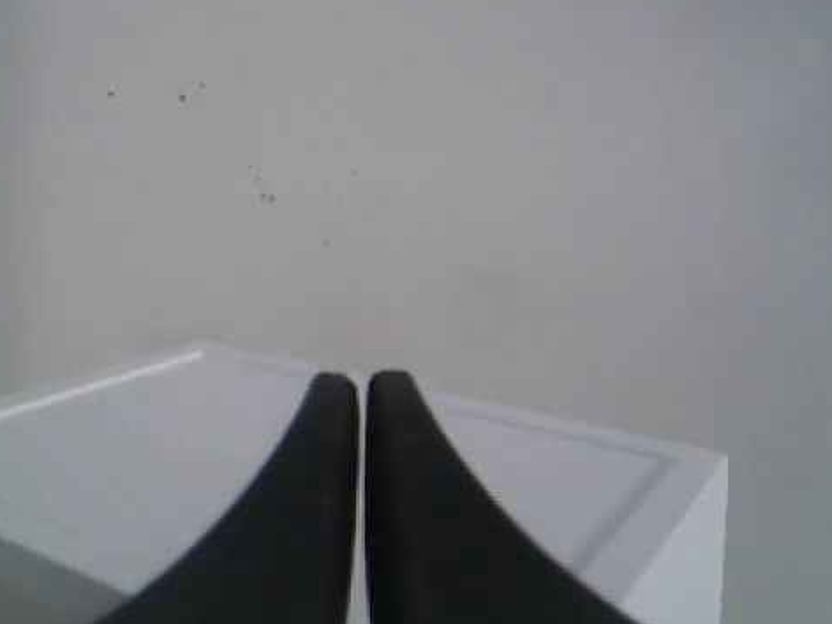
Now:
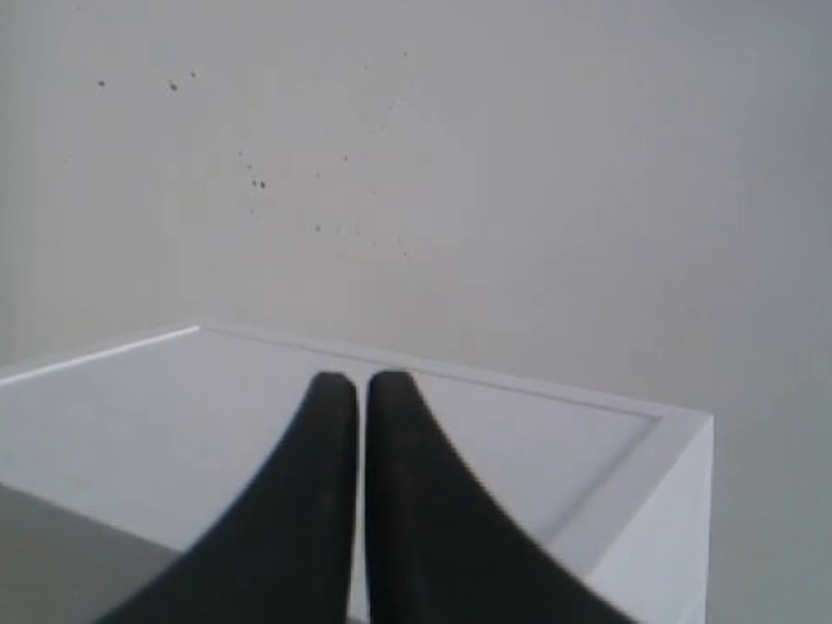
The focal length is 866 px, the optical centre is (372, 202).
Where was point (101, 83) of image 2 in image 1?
[108, 95]
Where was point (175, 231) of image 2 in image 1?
[183, 244]
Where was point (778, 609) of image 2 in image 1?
out of view
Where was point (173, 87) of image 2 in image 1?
[182, 97]
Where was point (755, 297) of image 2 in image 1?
[775, 314]
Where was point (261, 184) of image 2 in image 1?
[269, 196]
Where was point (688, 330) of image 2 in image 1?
[706, 348]
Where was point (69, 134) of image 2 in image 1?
[77, 146]
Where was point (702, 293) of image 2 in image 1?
[720, 310]
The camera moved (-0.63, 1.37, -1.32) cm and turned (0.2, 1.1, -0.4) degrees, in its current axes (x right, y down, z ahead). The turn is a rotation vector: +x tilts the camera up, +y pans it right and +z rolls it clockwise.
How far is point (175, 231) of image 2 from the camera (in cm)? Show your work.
Same point in image 1: (183, 244)
Lens distortion: small
With the camera's turn undone = (183, 244) rotated by (-0.2, -1.1, 0.4) degrees = (165, 246)
Parallax in y = 246 - 231 = 15 px
Pixels from centre = 246 - 202 = 44 px
Depth = (focal length · move down - pixels from centre · move ahead) / parallax = (866 · 1.37 - 44 · (-1.32)) / 15 = (1186.42 - (-58.08)) / 15 = 1244.5 / 15 = 83.0 cm
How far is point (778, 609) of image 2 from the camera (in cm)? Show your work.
Same point in image 1: out of view, so can't triangulate
Depth ≈ 60.4 cm
